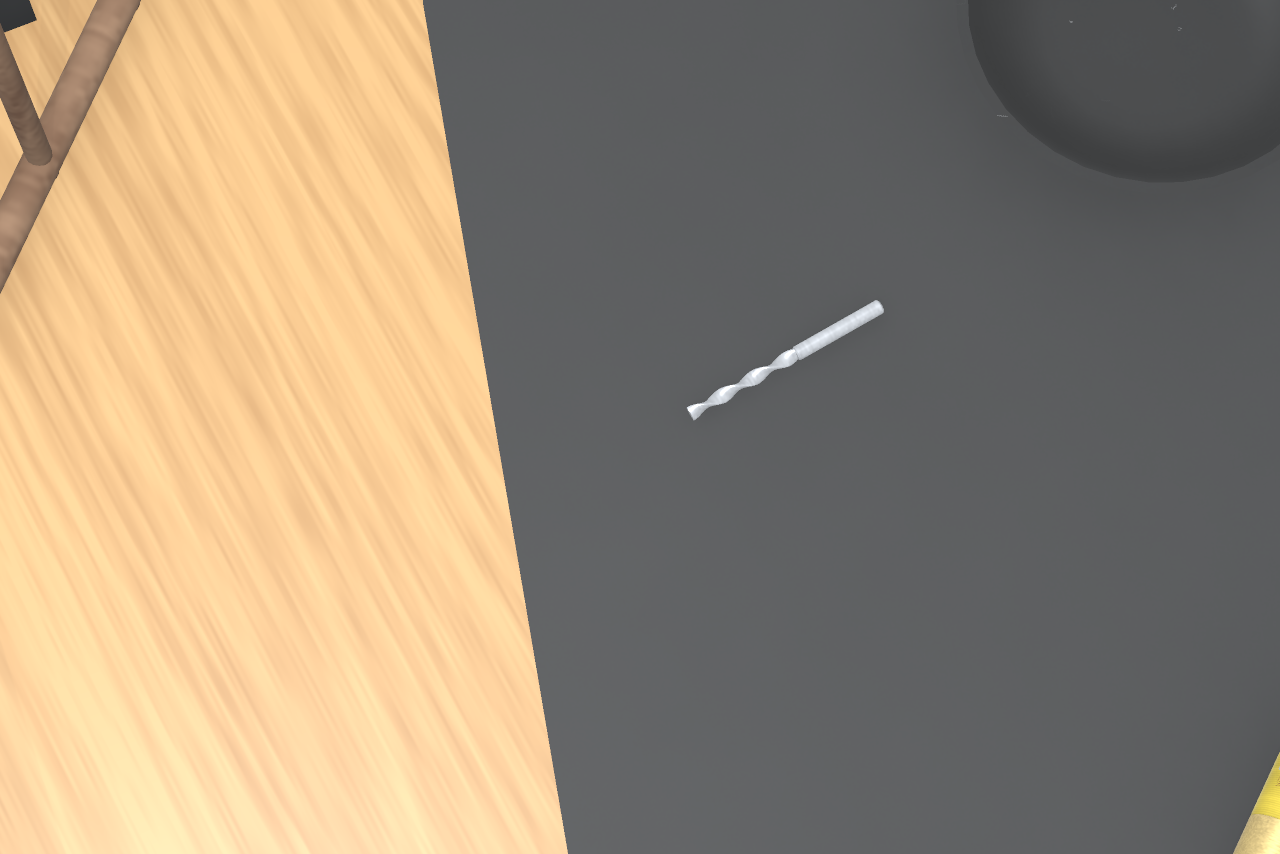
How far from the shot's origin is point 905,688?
83.2 centimetres

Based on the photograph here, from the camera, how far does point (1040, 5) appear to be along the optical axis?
2.907 feet

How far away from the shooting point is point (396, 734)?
82.8 centimetres

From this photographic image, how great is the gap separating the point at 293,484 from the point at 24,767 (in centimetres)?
9.6

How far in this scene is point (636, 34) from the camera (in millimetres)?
888

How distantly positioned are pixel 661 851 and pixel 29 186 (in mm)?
233

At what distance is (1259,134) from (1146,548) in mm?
113

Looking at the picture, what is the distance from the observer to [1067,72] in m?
0.880

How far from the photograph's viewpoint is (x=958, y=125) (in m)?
0.880

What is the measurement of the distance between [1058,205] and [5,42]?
0.885 ft

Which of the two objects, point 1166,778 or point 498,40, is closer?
point 1166,778

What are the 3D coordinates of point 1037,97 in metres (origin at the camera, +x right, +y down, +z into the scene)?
(0.103, -0.085, 0.875)

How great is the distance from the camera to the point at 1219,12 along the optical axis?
886 millimetres

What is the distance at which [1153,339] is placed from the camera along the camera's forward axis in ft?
2.826

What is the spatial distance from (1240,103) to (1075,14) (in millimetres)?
49

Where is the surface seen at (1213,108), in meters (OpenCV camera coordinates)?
(0.148, -0.082, 0.877)

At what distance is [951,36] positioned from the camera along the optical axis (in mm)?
888

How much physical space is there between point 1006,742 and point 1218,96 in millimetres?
181

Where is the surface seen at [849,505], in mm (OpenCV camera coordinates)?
(52, 20, 847)
